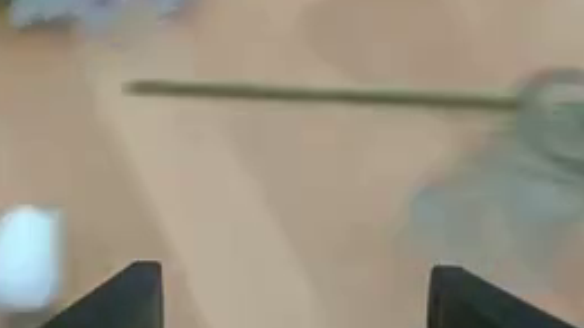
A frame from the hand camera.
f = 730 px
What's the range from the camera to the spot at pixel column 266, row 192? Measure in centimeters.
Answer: Somewhere near 33.2 centimeters.
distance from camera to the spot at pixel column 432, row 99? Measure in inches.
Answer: Roughly 14.1 inches.
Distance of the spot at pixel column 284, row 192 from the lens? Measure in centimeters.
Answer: It's 33.3 centimeters away.
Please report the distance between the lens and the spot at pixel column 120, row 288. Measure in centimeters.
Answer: Estimated at 9.1 centimeters.
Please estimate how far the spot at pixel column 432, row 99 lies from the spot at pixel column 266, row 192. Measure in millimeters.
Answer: They're about 94 millimeters apart.
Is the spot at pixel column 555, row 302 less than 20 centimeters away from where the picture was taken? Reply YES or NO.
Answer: NO.
